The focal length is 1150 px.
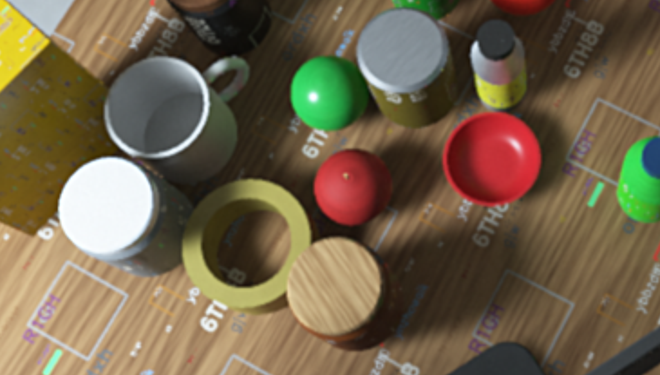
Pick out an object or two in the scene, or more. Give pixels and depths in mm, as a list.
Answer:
- jar (344, 294): 886 mm
- bottle (499, 67): 911 mm

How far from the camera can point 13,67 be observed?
2.868 feet

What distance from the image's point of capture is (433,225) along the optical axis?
998 mm

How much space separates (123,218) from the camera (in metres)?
0.932

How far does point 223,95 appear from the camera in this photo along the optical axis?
1.034 m

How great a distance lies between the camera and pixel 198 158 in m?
0.996
